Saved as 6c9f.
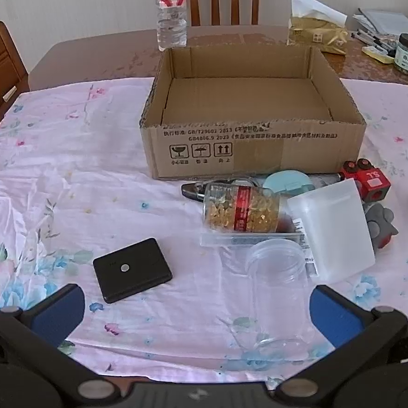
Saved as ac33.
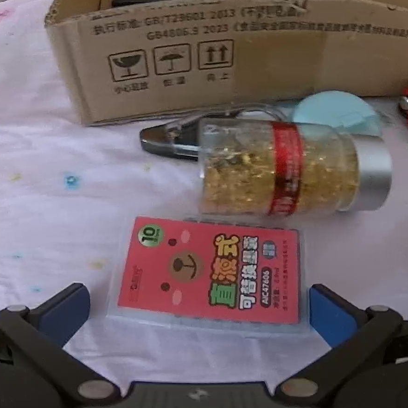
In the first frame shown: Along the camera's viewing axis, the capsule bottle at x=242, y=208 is 12.5 in out.
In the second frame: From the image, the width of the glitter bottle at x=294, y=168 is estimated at 1.5 in.
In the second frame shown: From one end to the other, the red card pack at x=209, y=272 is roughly 3.0 in.
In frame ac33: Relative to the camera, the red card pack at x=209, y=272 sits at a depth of 5.7 in.
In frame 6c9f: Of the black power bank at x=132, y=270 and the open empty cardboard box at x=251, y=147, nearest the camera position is the black power bank.
